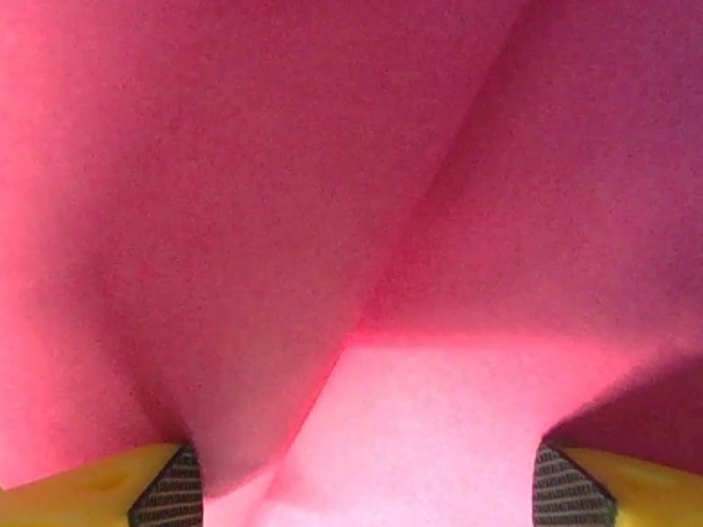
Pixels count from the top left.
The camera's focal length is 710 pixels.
Distance of point (551, 490) from the lens? Report lengths in mm.
around 89 millimetres
What's the distance from my viewpoint to the paper at (324, 103)? Report lengths in mm.
around 65 millimetres
How far is the paper at (324, 103) away from point (17, 340)? Report lengths in mm.
around 47 millimetres
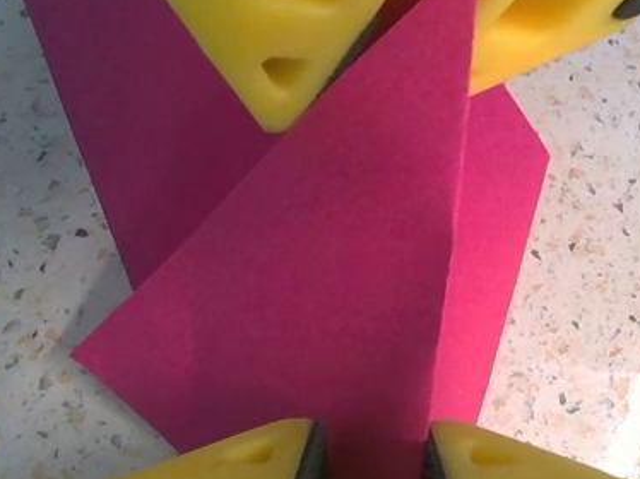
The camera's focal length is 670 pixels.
Distance of point (317, 156) from the lens? Report lengths in mm.
around 81 millimetres
What's the distance from my viewpoint to point (240, 399)? Report lengths in mm.
around 104 millimetres
How far is point (201, 418) away from point (257, 390)? Report lengths in mm.
around 16 millimetres
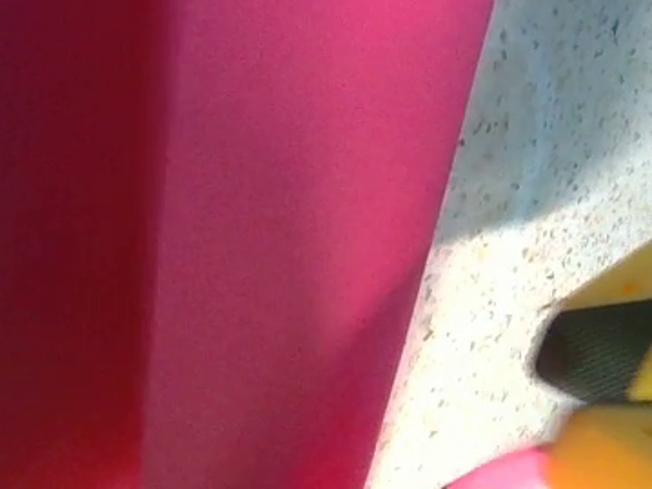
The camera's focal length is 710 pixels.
Distance of point (122, 226) from the lens? Report lengths in mm.
around 77 millimetres
What's the distance from my viewpoint to the paper at (117, 155)? Report lengths in mm.
around 73 millimetres
How far is point (66, 188) away from the paper at (117, 155)? Report lengths in mm.
around 6 millimetres
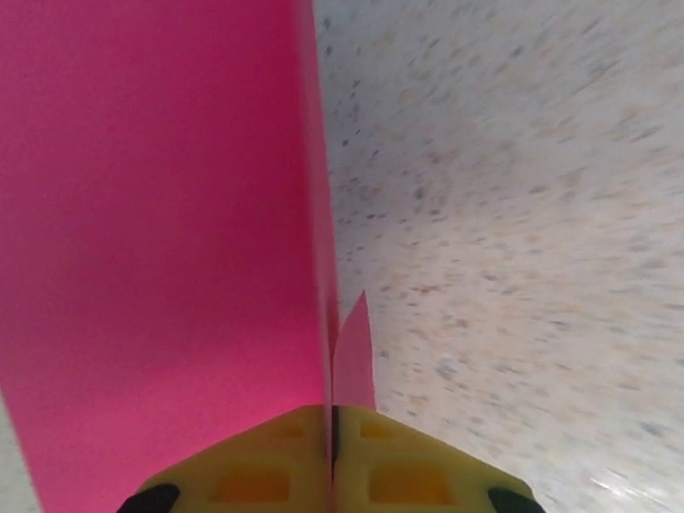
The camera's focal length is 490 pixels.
Distance of point (591, 355) from the lens? Report lengths in mm.
around 179 millimetres
What's the distance from my viewpoint to point (481, 491)? Report lengths in mm.
around 63 millimetres
How far is point (436, 302) away from point (591, 355)? Report lengths in mm.
around 59 millimetres
